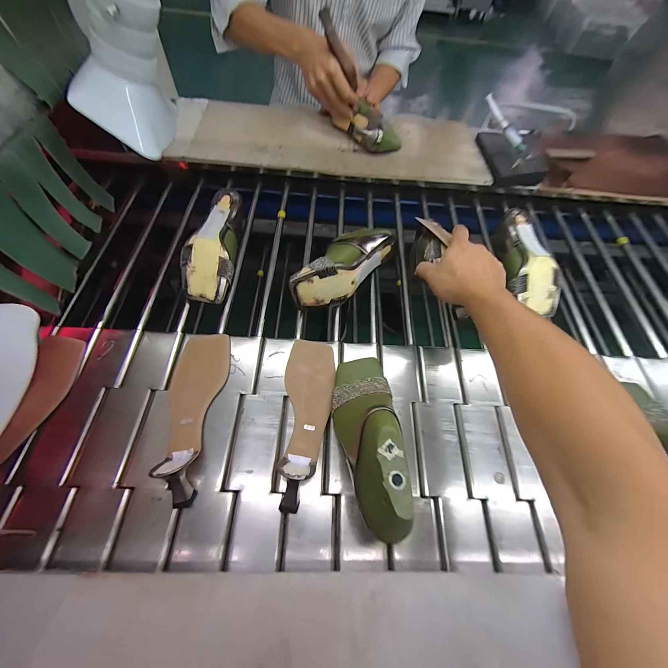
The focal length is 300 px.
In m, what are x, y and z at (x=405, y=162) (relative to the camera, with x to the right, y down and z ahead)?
(0.161, -0.386, 0.685)

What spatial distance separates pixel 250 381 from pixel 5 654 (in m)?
0.330

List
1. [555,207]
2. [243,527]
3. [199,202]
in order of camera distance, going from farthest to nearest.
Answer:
[555,207] > [199,202] > [243,527]

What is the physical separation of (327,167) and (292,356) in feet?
1.458

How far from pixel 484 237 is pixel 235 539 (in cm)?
70.8

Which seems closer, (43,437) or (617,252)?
(43,437)

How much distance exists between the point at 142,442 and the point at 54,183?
389 mm

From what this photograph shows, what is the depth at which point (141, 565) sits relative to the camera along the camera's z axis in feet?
1.125

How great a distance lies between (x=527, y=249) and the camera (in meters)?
0.566

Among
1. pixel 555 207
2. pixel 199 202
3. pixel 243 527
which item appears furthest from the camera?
pixel 555 207

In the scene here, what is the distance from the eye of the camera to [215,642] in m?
0.274

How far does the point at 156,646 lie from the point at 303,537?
0.521 feet

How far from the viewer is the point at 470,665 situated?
279mm

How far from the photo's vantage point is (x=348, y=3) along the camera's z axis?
687mm

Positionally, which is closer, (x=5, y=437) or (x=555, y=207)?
(x=5, y=437)

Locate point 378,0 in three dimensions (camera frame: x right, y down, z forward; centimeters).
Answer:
(10.3, -77.9, 71.1)

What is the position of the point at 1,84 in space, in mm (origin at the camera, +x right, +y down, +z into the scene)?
(-398, -299, 365)

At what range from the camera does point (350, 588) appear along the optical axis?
303 mm

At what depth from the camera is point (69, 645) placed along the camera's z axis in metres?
0.272

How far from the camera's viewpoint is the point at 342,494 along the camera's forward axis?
39.6cm

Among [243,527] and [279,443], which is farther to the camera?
[279,443]

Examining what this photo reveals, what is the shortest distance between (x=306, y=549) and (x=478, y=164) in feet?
2.687

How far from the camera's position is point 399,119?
0.774 metres
